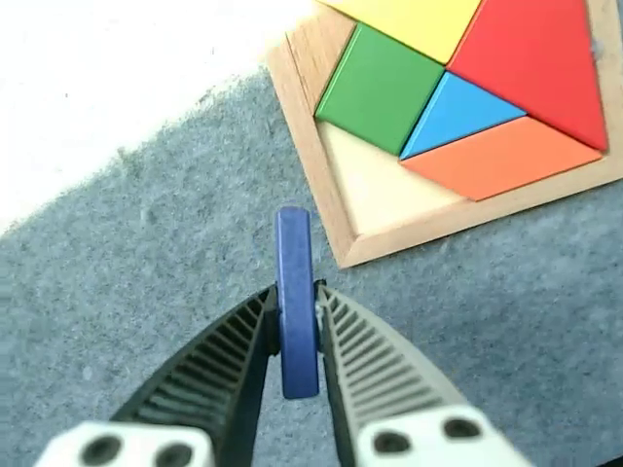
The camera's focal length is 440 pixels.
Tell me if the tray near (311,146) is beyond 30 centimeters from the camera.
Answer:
No
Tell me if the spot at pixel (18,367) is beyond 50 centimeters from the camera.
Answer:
No
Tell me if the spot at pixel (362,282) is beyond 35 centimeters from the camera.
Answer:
No
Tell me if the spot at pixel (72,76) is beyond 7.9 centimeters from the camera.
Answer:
Yes
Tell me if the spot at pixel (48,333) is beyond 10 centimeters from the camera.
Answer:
Yes
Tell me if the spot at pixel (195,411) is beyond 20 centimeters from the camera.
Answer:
No
